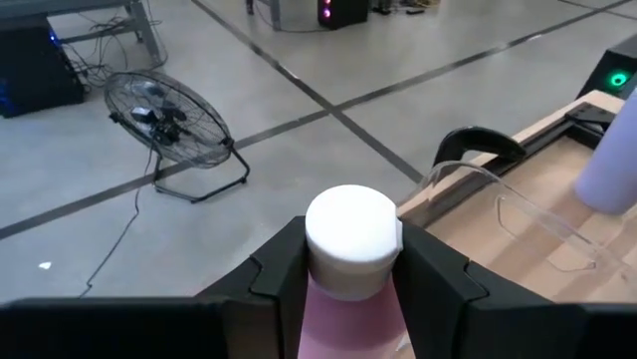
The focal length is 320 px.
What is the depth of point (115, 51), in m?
2.521
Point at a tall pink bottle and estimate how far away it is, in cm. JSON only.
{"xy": [352, 322], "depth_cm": 9.3}
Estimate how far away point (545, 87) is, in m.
2.354
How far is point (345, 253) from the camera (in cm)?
7.9
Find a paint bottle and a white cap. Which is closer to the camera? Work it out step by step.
Paint bottle: pixel (607, 179), depth ≈ 35.0 cm
White cap: pixel (352, 223), depth ≈ 8.5 cm
Compare the depths: 8.5 < 35.0
Closer: white cap
